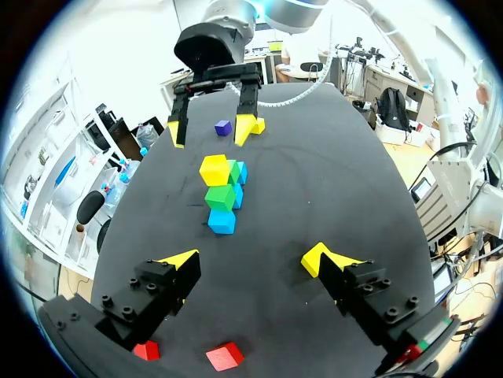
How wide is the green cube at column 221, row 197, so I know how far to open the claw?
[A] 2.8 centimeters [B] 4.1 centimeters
B
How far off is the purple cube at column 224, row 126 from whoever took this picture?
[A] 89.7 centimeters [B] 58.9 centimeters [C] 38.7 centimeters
C
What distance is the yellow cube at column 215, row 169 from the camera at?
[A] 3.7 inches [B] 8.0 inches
B
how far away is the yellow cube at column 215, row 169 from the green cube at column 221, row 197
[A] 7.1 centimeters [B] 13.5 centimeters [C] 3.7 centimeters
C
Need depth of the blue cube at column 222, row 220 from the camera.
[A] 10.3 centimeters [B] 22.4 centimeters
B
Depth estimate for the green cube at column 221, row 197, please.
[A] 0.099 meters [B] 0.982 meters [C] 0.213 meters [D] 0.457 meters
C
